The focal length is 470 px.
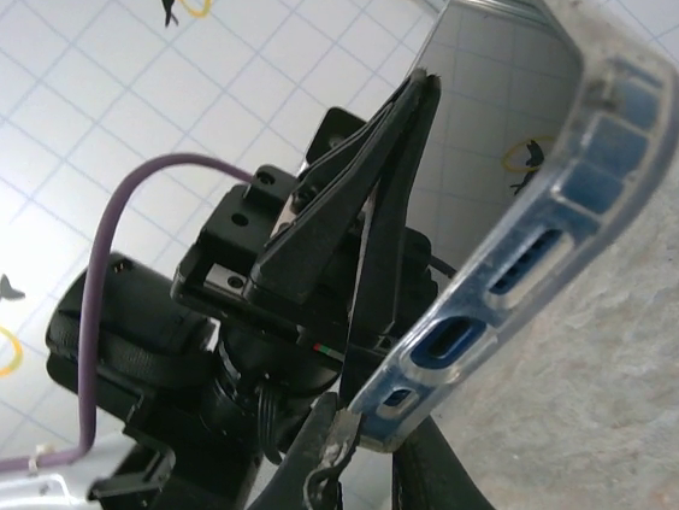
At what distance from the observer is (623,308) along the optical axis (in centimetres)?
47.9

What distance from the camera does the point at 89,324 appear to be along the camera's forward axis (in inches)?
7.99

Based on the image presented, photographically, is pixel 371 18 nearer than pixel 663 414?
No

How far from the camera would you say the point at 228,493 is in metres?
0.232

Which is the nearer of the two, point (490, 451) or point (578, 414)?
point (578, 414)

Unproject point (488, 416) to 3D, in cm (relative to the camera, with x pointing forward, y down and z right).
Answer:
(56.1, 19.4, 17.9)

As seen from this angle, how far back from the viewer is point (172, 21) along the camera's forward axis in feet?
2.186

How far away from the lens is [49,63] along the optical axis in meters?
0.638

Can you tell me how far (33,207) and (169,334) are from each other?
1.760 ft

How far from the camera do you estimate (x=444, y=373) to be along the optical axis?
65mm

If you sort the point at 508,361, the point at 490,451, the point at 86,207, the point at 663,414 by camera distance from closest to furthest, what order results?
the point at 663,414 → the point at 490,451 → the point at 508,361 → the point at 86,207

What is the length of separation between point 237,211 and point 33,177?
1.907 ft

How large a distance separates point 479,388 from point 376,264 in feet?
1.731

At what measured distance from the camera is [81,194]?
25.28 inches

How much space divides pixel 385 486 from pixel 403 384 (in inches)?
27.78

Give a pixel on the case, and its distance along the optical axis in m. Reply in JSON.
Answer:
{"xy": [549, 186], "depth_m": 0.047}

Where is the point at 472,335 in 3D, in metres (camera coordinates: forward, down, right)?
(0.060, 0.010, 0.017)

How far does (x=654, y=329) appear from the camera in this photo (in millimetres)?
423
